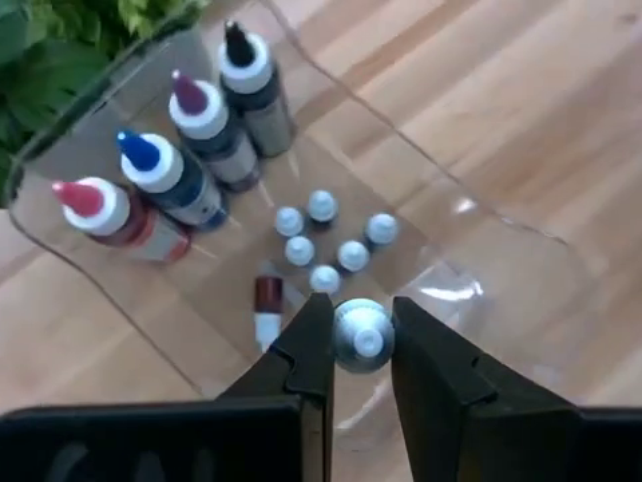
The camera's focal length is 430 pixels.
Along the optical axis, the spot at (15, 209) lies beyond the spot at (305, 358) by 25.0 centimetres.
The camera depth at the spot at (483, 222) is 30.5 centimetres.
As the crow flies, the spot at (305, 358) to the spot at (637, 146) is 34.7 centimetres.
